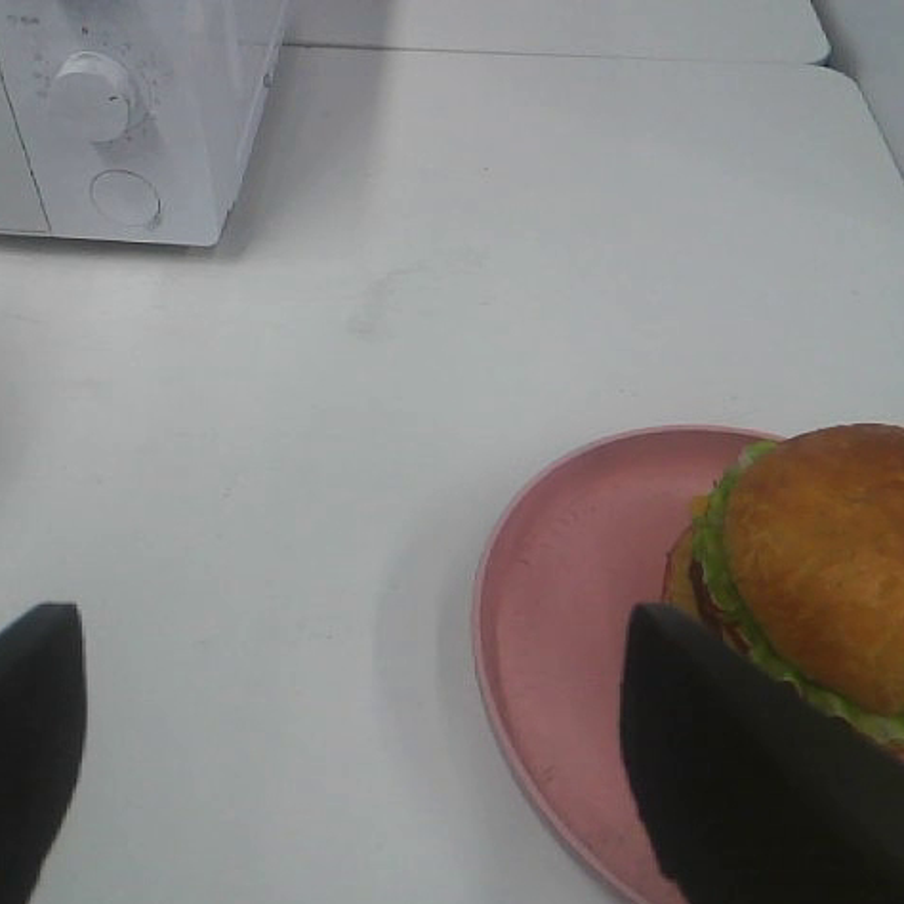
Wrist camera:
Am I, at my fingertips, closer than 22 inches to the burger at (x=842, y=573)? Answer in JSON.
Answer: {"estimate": true}
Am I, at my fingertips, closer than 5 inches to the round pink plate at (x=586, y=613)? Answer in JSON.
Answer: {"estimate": false}
